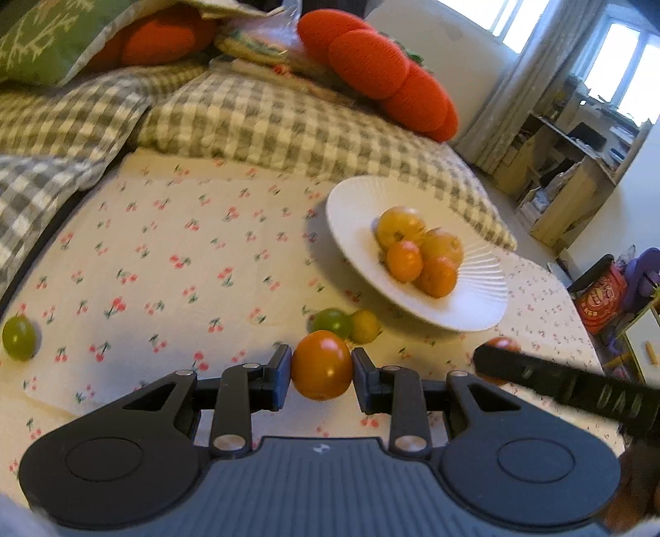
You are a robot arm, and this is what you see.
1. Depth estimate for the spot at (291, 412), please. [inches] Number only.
7.4
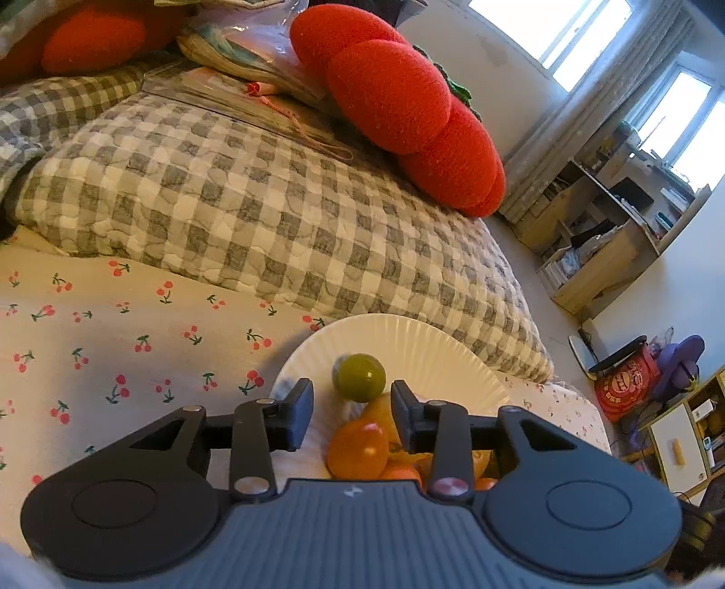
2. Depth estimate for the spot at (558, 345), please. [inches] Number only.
55.7
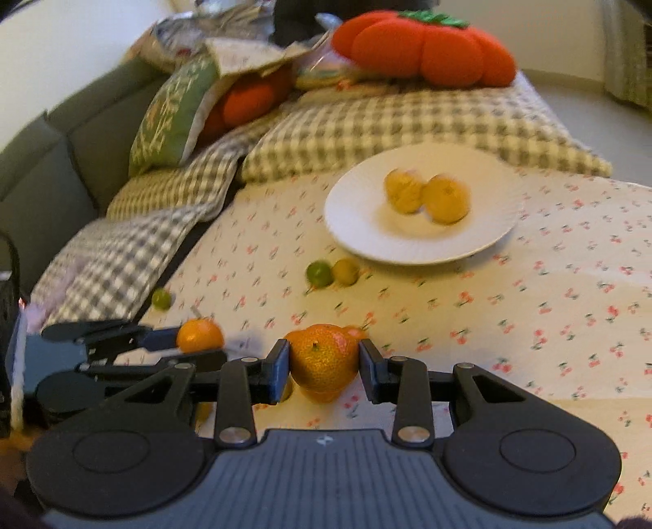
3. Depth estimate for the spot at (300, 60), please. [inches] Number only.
22.9
